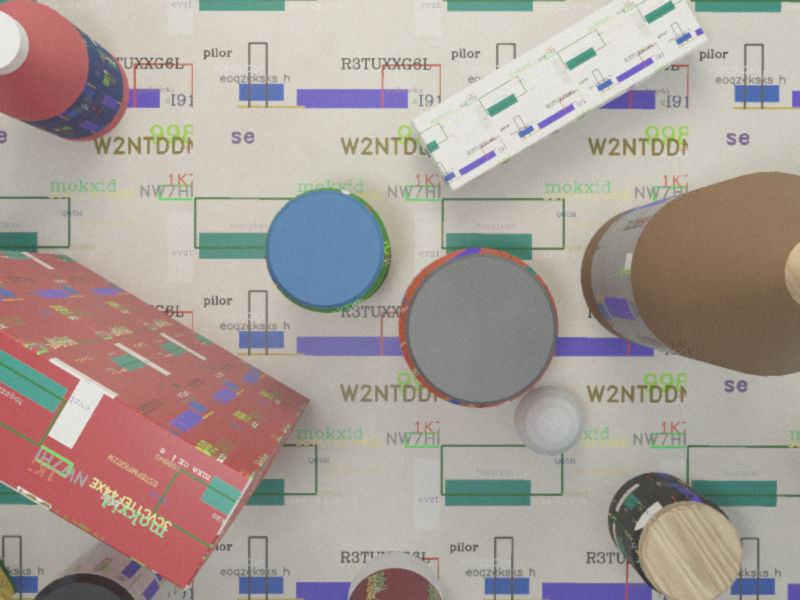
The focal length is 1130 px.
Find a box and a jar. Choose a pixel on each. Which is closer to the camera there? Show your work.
Box: at (554, 86), depth ≈ 67.6 cm
Jar: at (327, 250), depth ≈ 57.9 cm
Compare the depths: 57.9 < 67.6
Closer to the camera: jar
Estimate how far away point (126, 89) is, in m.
0.706
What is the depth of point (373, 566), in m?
0.695
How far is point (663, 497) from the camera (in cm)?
64.1
